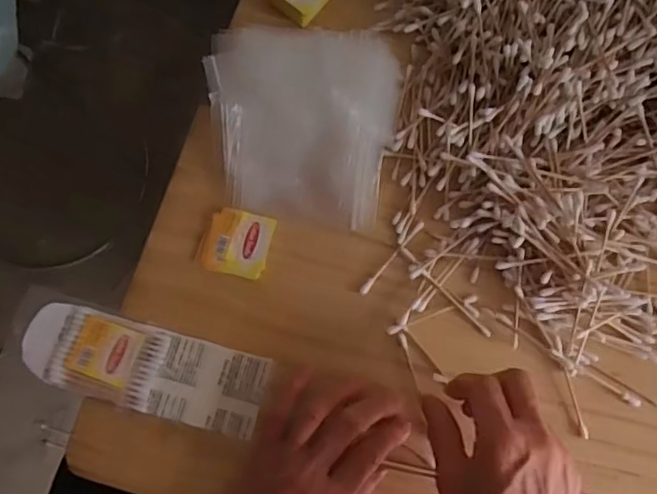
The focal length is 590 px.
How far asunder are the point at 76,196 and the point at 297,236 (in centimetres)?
66.4

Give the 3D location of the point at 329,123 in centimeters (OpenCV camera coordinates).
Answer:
(0.1, -9.1, 43.5)

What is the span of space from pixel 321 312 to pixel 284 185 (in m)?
0.10

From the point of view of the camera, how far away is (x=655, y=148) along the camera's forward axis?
16.81 inches

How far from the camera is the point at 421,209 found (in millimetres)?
446

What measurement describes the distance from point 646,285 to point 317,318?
9.46 inches

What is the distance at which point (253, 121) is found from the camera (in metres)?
0.44

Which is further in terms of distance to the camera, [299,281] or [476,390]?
[299,281]

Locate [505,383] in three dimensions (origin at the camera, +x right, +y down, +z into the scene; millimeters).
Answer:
(106, 82, 356)

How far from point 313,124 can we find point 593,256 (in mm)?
220

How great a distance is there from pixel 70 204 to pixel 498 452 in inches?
33.28

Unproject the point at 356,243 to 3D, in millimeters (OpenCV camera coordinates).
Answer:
(21, -3, 441)

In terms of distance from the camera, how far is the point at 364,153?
436mm

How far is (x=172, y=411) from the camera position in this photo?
41.4 centimetres

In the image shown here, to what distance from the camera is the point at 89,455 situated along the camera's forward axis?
0.41 meters

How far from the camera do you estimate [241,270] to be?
0.43 m

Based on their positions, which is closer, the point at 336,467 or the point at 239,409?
the point at 336,467

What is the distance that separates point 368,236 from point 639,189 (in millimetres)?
202

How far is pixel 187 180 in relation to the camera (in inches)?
18.00

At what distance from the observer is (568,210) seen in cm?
40.5
